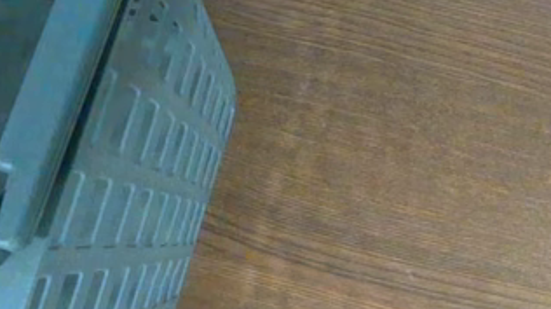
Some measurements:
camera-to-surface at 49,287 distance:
7.8 in
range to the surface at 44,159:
6.0 in
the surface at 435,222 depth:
15.7 in
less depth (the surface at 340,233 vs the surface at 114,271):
The surface at 114,271
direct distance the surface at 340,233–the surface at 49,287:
9.7 in
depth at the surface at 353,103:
16.8 in
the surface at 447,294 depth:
15.3 in
